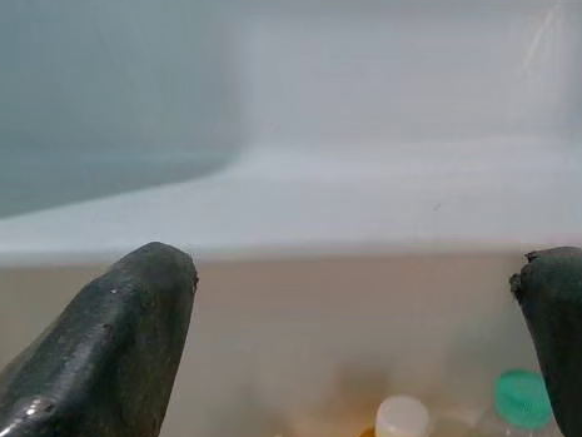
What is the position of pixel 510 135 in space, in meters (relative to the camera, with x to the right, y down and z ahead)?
(0.086, -0.032, 0.195)

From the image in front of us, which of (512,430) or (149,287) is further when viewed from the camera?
(512,430)

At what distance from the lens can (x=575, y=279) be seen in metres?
0.079

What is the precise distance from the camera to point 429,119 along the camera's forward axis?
0.192 metres

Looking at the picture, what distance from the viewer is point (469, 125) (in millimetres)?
193

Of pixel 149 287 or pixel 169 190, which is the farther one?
pixel 169 190

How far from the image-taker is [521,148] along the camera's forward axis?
0.194 meters

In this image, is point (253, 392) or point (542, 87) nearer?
point (542, 87)

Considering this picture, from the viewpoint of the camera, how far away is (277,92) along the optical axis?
192 millimetres

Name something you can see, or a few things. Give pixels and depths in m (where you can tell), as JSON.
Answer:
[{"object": "white door shelf", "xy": [333, 205]}, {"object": "fridge door", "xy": [333, 79], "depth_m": 0.191}]

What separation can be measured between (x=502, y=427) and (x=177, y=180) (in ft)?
0.674

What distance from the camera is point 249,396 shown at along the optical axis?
0.820 ft

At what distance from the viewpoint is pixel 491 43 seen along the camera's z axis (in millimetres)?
186

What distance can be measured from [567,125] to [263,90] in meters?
0.120

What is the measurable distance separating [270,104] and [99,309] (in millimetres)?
136

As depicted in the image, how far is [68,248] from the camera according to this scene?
6.00 inches

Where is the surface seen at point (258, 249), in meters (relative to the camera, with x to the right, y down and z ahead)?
(-0.010, 0.010, 0.154)

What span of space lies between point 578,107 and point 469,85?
45mm
